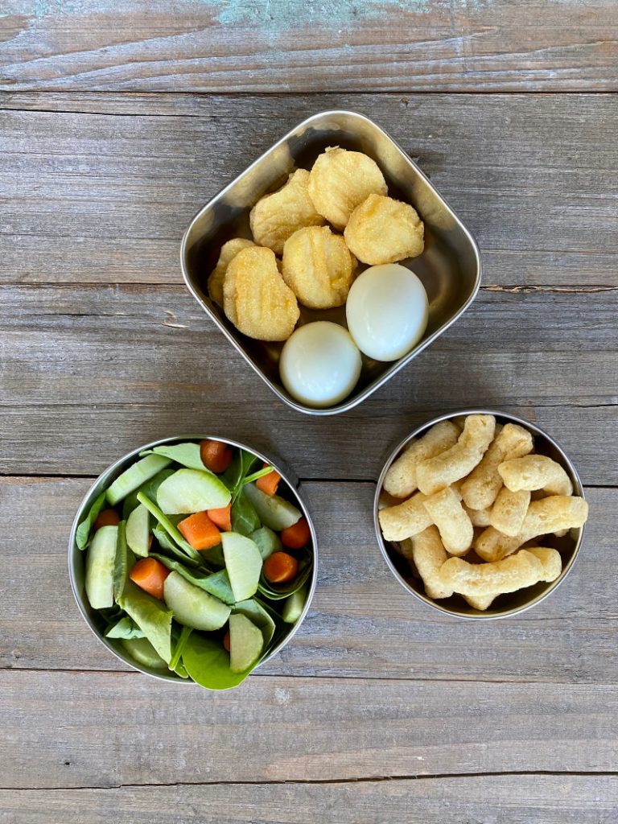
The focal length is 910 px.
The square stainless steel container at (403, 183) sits 488mm from the camera.
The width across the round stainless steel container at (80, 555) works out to 125mm.
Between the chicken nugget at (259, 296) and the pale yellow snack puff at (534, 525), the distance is 186mm.
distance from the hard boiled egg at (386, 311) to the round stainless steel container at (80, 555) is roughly 206mm
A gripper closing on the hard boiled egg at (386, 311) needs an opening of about 42mm.
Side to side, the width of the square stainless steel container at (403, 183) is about 155mm.
